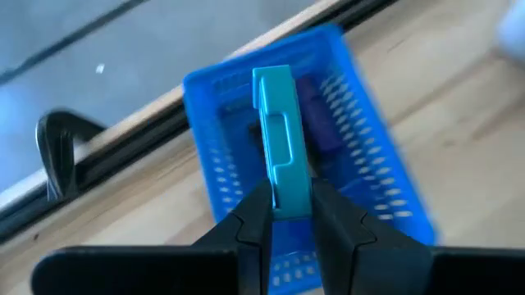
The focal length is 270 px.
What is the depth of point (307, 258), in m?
0.183
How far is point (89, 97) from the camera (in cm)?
120.6
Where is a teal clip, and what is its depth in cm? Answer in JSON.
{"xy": [277, 140], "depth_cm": 10.3}
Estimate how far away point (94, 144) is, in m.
0.236
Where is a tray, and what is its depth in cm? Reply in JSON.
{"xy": [213, 90], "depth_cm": 20.4}
